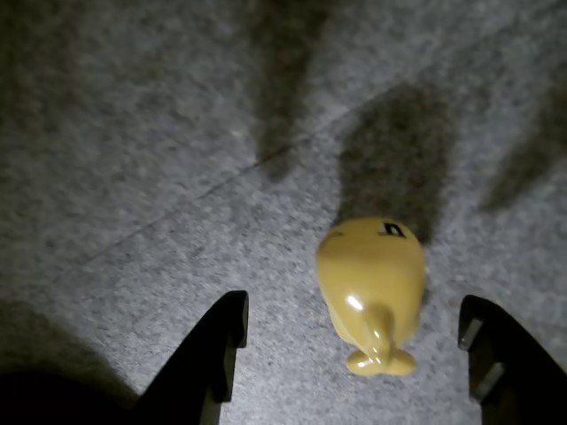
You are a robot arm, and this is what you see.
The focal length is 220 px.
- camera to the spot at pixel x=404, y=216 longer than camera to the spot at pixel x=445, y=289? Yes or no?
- No
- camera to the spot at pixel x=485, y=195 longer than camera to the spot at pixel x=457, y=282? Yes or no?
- No
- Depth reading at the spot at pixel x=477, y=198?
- It's about 0.133 m away.
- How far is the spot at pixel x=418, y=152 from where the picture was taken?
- About 0.119 m.
